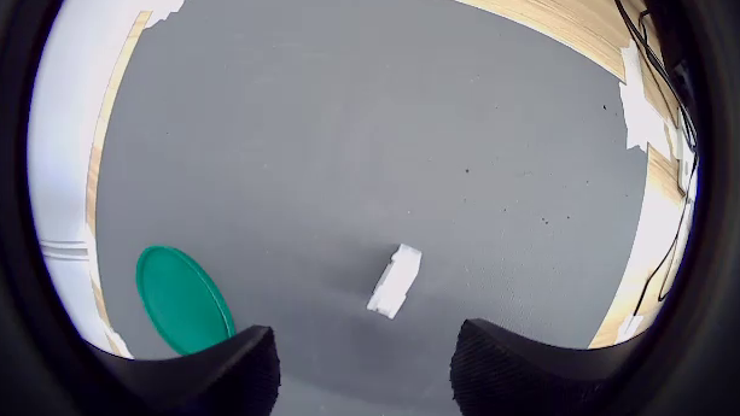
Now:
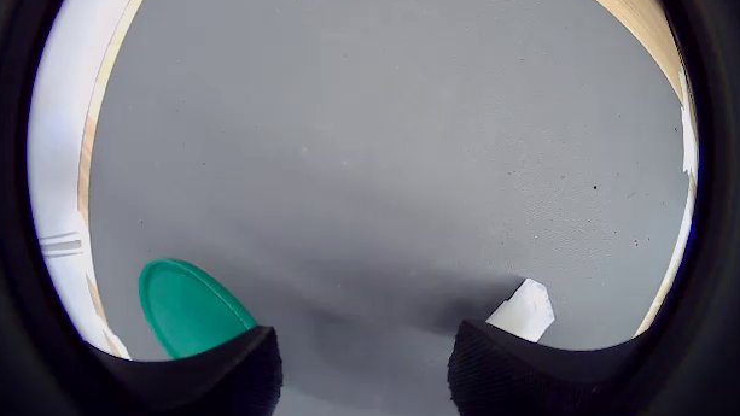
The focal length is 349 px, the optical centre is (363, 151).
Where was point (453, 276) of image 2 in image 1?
[346, 244]
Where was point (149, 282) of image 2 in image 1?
[144, 266]
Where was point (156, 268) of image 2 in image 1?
[151, 253]
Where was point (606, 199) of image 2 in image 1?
[486, 183]
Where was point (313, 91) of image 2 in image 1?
[248, 122]
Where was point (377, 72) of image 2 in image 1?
[287, 106]
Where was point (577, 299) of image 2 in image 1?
[474, 272]
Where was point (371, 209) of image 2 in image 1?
[286, 196]
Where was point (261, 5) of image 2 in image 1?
[216, 63]
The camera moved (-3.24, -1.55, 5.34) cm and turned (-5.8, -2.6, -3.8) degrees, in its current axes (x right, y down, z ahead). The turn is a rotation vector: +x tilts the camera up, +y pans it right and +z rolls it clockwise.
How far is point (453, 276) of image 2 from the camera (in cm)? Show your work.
In image 1: (346, 244)
Lens distortion: too large to triangulate
Depth by eye ≈ 10.3 cm
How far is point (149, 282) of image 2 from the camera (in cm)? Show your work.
In image 1: (144, 266)
Lens distortion: too large to triangulate
Depth by eye ≈ 12.1 cm
